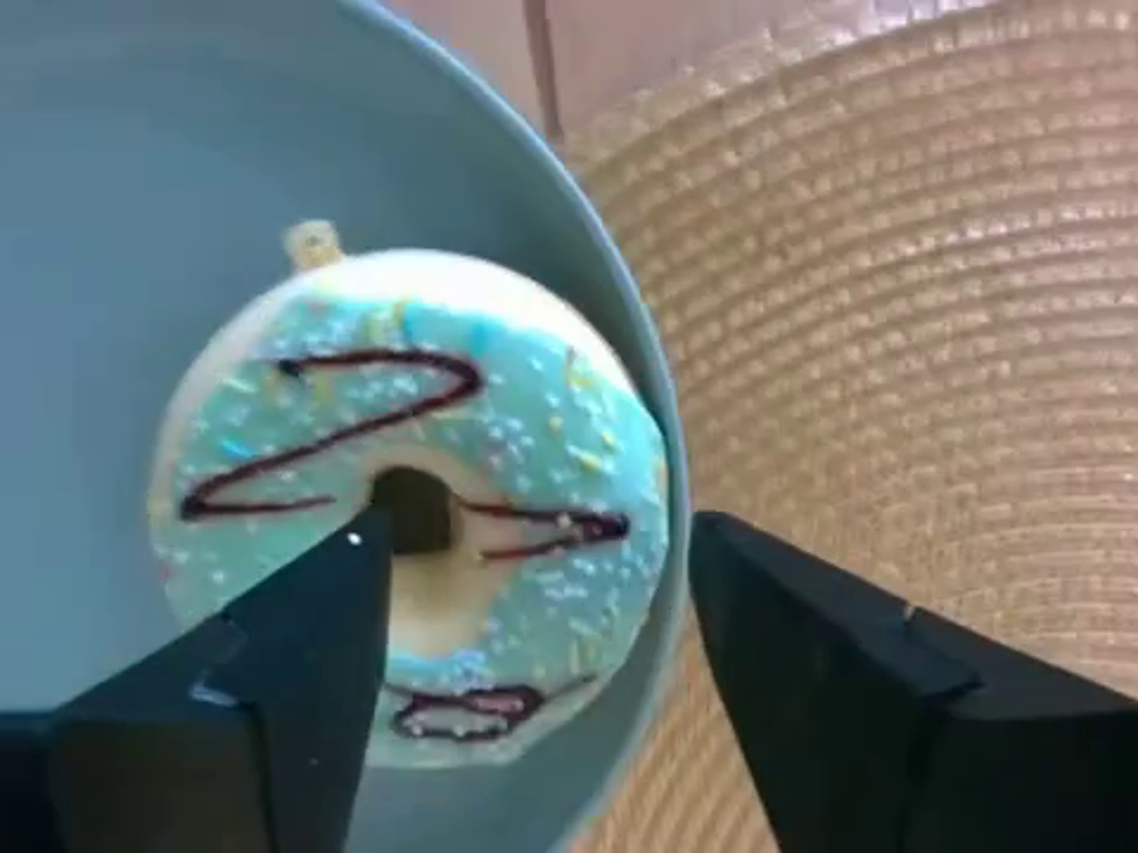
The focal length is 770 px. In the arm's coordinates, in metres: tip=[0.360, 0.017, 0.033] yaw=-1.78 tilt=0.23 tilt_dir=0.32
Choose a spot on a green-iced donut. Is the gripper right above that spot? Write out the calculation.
Green-iced donut: pixel (418, 512)
Going straight down, the gripper lands at: (560, 541)
Gap right in the picture ≈ -0.022 m
Gap up in the picture ≈ 0.003 m
Picture right, in the arm's axes = (cos(yaw), sin(yaw)) = (cos(-1.78), sin(-1.78)) = (-0.208, -0.978)
Picture up, in the arm's axes = (-sin(yaw), cos(yaw)) = (0.978, -0.208)
Move = gap right · picture right + gap up · picture up = -0.022 · (-0.208, -0.978) + 0.003 · (0.978, -0.208) = (0.008, 0.021) m
Target = tip + move = (0.360, 0.017) + (0.008, 0.021) = (0.368, 0.038) m
Length of the move = √(0.008² + 0.021²) = 0.022 m
Lined up (within 0.02 m)? 0.022 ≥ 0.02, so no
